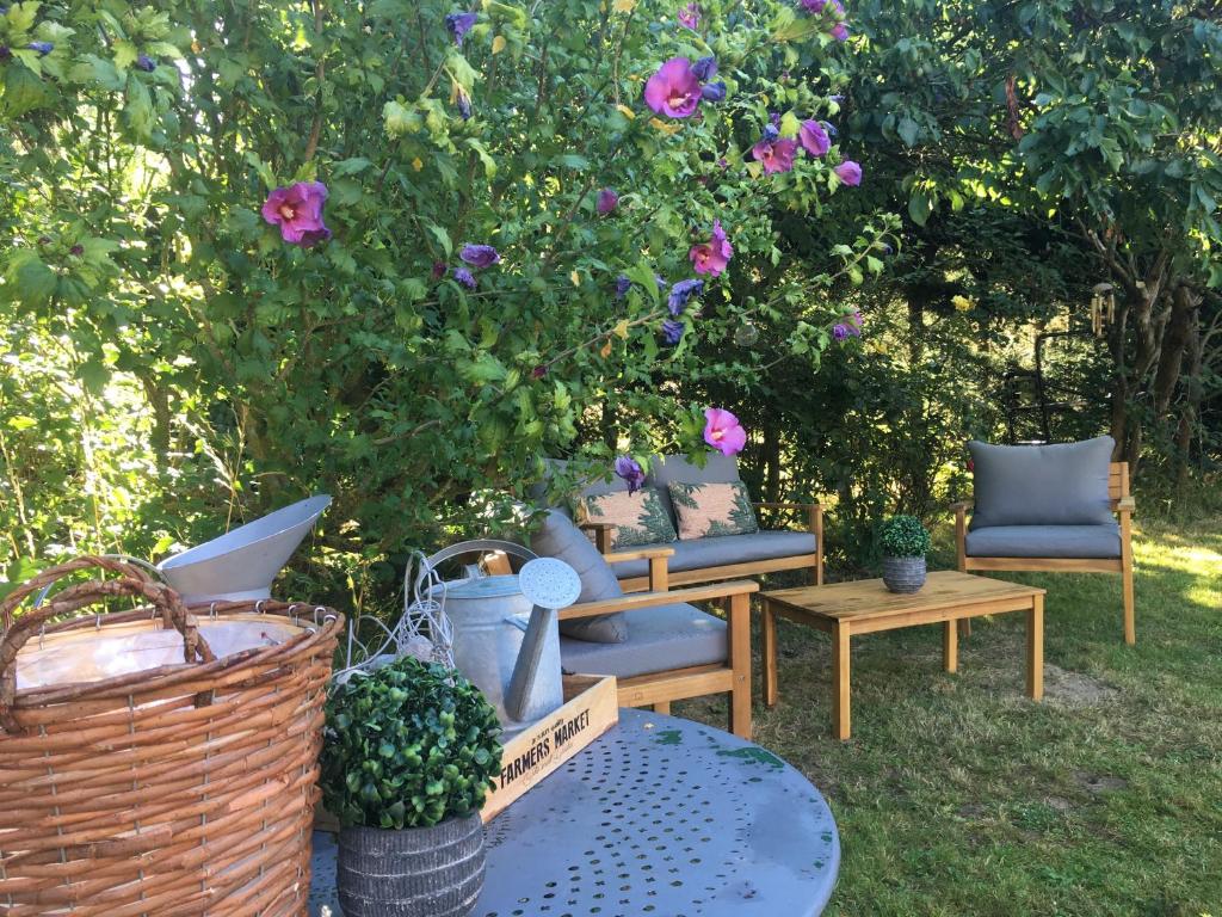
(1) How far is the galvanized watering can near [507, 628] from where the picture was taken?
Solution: Depth: 2.208 m.
